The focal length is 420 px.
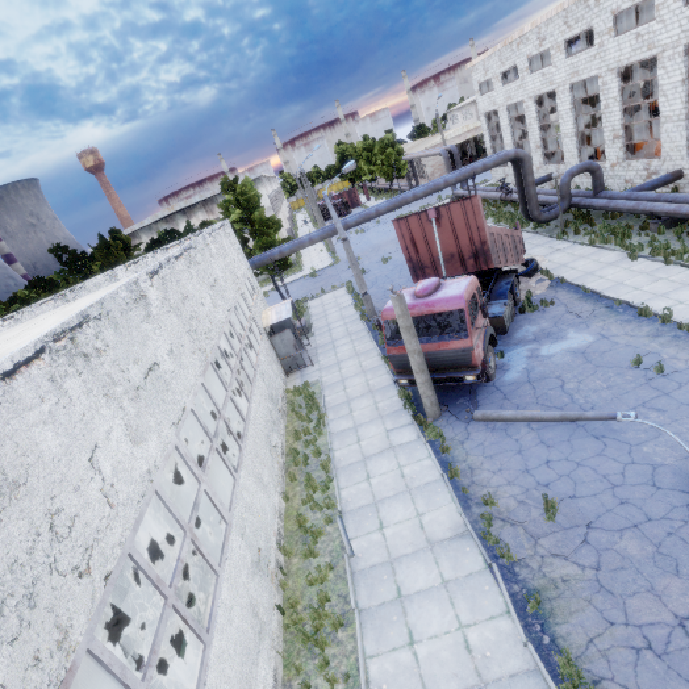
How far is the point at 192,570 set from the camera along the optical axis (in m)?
11.6

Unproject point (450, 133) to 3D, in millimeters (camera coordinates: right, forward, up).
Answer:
(14381, 60875, 28913)

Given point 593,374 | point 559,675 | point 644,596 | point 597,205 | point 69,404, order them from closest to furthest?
point 69,404, point 559,675, point 644,596, point 593,374, point 597,205

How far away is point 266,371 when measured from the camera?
17628 millimetres

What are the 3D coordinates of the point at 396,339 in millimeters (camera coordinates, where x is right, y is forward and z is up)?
(1721, 14471, 109)

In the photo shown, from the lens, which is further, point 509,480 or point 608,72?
point 608,72

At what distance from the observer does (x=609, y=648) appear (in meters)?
7.00

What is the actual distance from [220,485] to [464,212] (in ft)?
42.3

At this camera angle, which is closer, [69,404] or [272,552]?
[69,404]

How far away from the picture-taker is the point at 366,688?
7.51 m

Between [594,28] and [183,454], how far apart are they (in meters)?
32.5

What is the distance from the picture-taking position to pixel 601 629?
23.9 ft

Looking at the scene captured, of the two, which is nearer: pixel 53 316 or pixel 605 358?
pixel 605 358

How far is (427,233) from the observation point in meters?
15.7

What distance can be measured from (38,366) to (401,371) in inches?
439

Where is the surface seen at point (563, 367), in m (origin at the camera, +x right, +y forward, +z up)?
(7.16, 14.27, -0.81)

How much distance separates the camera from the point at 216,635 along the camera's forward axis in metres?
6.61

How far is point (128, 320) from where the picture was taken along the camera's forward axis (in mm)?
7981

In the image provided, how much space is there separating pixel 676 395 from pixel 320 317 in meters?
20.0

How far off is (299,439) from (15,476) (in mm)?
11891

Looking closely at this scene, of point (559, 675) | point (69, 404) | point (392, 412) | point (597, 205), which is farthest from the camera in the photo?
point (597, 205)

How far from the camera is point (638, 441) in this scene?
34.8 ft

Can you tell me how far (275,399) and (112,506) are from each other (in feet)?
38.7
